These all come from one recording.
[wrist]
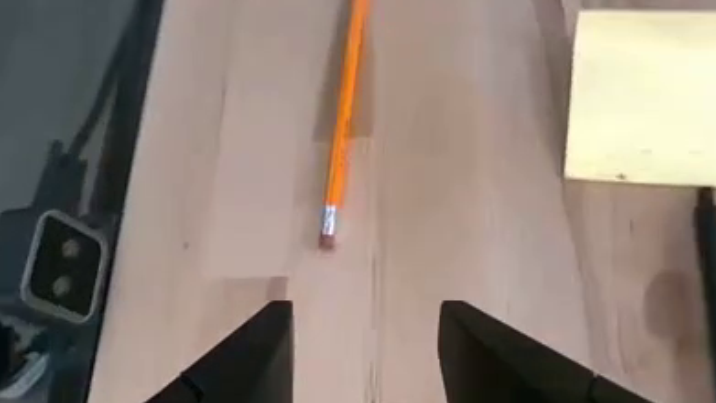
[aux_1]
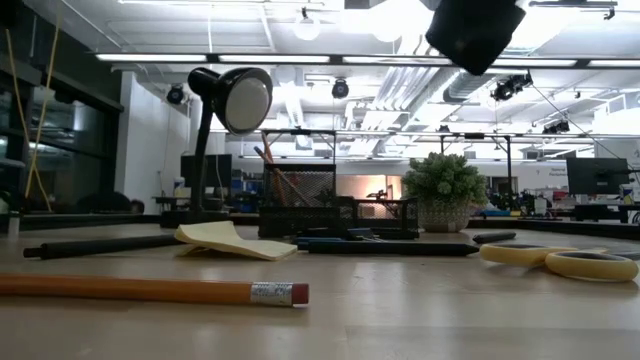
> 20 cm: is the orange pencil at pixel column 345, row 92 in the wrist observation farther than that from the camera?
Yes
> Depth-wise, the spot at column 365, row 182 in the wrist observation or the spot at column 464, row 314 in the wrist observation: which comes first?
spot at column 464, row 314 in the wrist observation
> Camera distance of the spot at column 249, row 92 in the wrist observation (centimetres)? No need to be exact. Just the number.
32
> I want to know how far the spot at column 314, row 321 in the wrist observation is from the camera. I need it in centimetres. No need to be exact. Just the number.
26
